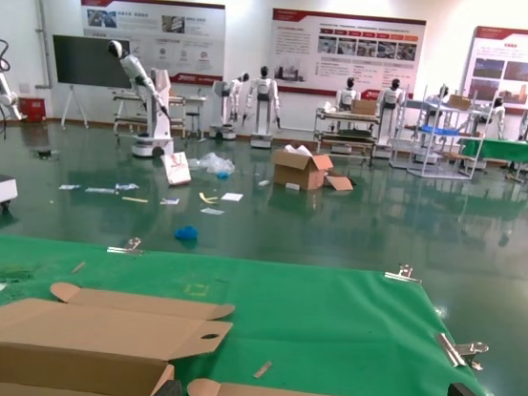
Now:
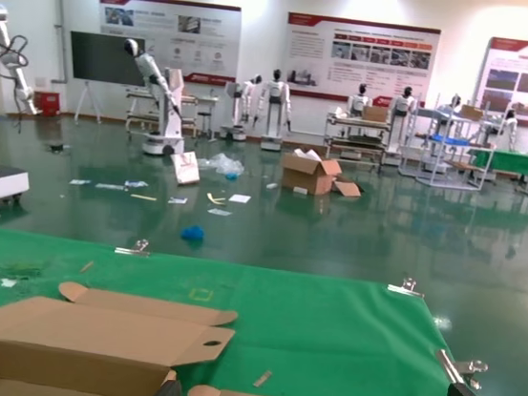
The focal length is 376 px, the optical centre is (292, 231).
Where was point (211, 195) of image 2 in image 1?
[203, 194]
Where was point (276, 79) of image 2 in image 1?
[263, 76]
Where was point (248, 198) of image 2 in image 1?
[241, 196]
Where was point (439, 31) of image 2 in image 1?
[424, 22]
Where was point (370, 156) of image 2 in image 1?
[361, 150]
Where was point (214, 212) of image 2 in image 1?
[207, 211]
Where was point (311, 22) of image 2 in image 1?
[296, 17]
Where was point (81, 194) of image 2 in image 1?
[71, 199]
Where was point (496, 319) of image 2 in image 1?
[493, 305]
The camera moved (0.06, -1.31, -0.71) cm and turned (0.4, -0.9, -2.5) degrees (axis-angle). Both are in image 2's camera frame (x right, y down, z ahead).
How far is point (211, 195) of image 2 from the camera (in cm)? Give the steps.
In image 1: (203, 194)
Lens distortion: small
With the camera's turn undone = (203, 194) rotated by (-0.4, 0.9, 2.5) degrees = (211, 193)
Disparity in y = 193 - 195 = -2 px, too small to triangulate
Depth by eye ≈ 382.6 cm
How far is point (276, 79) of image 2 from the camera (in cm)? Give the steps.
In image 1: (263, 76)
Lens distortion: small
With the camera's turn undone = (263, 76) rotated by (-0.4, 0.9, 2.5) degrees = (276, 78)
Disparity in y = 78 - 79 = -1 px, too small to triangulate
Depth by eye ≈ 597.5 cm
